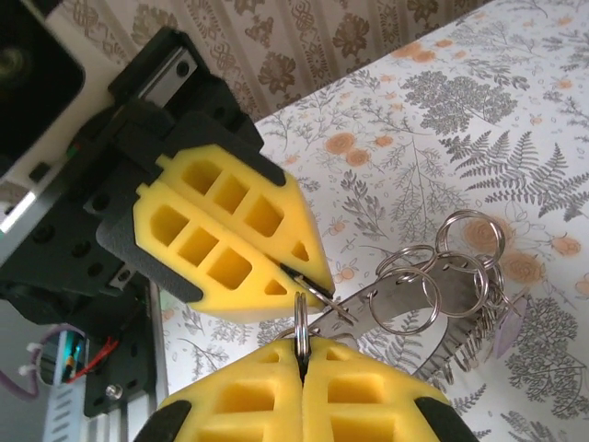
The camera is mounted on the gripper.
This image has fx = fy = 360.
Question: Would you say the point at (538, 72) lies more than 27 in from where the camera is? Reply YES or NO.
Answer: NO.

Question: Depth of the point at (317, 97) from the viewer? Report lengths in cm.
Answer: About 55.5 cm.

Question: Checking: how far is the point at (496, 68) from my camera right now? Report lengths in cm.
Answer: The depth is 45.8 cm.

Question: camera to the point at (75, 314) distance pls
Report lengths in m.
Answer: Close to 0.323 m.

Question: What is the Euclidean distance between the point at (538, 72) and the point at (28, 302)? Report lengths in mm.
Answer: The distance is about 585 mm.

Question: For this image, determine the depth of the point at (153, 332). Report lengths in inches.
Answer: It's 14.6 in away.

